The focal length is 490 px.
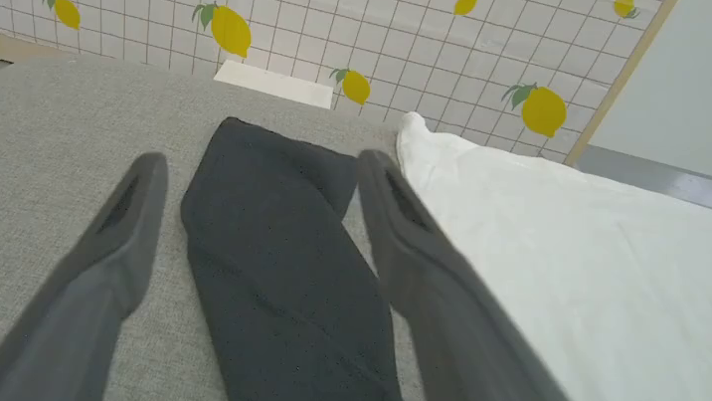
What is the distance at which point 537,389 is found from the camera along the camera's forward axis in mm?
82

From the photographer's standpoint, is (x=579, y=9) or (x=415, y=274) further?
(x=579, y=9)

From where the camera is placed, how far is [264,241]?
283 mm

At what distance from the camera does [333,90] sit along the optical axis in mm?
960

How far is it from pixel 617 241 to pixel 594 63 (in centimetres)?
63.2

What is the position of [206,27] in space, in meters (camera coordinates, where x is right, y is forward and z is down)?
(-0.282, 0.880, -0.333)

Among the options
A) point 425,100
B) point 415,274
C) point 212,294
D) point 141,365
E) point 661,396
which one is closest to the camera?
point 415,274

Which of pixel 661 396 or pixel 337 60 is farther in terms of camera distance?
pixel 337 60

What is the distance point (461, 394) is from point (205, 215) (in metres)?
0.223

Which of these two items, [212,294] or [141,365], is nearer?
[141,365]

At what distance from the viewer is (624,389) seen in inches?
10.99

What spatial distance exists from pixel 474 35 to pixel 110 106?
27.57 inches

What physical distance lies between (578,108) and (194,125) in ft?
2.649

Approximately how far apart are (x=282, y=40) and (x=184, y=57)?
0.681 feet

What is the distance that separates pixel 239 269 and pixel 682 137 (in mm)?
1218

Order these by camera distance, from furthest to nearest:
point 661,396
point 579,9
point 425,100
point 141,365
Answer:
point 425,100, point 579,9, point 661,396, point 141,365

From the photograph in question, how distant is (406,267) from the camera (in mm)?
112

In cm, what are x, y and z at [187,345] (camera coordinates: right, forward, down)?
(-7.7, 22.5, 6.7)

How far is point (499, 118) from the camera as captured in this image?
0.991m

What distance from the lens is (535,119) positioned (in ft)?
3.250

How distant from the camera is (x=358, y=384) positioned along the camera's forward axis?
0.237 metres

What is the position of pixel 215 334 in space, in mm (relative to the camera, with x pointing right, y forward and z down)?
(-66, 231, 63)

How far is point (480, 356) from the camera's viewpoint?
0.091m
